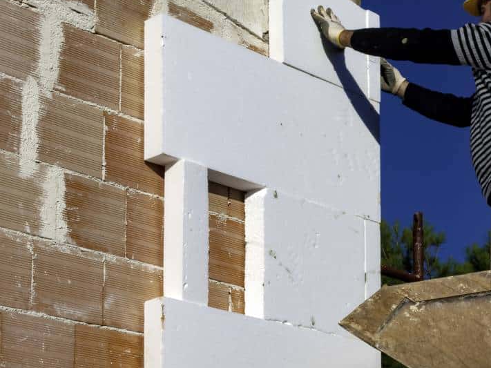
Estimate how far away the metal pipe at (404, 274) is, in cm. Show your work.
Edge pixels: (380, 269), (422, 279)
Real size: about 25.8 cm
Apparent size = sqrt((422 - 380)^2 + (279 - 269)^2) = 43 px
Focal length: about 1150 px
Depth = focal length * real size / apparent size = 1150 * 25.8 / 43 = 690.0 cm
